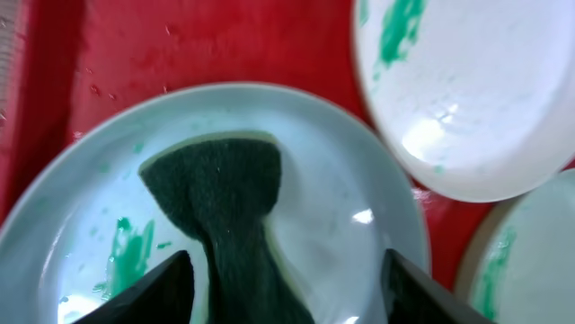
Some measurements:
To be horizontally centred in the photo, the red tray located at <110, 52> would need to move right.
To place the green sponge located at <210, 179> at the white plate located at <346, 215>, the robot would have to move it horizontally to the right in the image.
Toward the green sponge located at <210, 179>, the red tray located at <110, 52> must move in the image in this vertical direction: down.
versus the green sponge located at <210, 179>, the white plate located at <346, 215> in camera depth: farther
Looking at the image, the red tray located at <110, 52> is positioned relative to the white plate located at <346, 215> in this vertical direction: up.
